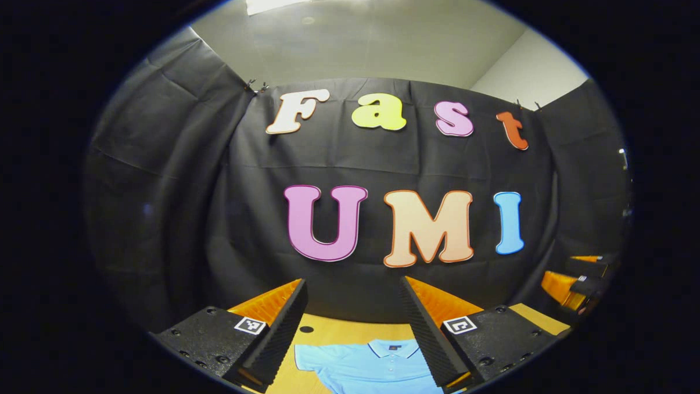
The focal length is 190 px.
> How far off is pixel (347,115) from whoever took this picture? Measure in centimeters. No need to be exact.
Pixel (347,115) sits about 77 cm away.
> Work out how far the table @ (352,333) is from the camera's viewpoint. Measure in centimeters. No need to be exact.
Estimated at 48 cm.
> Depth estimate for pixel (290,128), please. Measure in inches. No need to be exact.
Pixel (290,128) sits about 31 in away.
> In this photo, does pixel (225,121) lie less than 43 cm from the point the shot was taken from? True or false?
False
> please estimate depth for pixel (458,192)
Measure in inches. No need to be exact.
It's 22 in away.
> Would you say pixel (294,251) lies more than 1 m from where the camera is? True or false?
False
